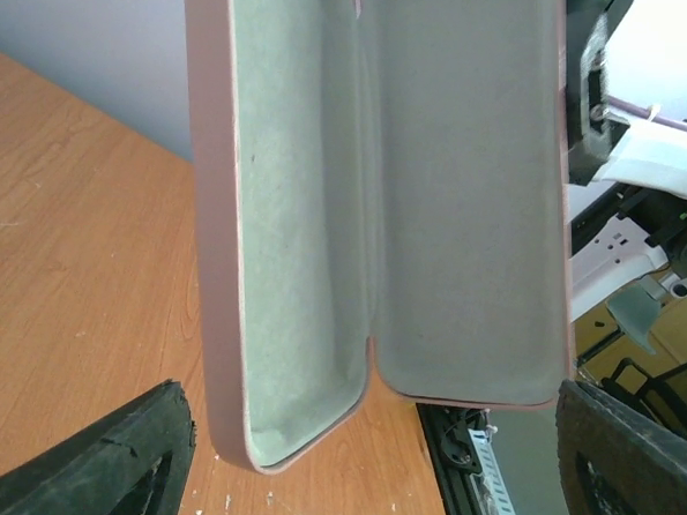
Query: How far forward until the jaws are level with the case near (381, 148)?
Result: 10.1 cm
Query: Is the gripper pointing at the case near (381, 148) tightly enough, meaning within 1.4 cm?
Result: no
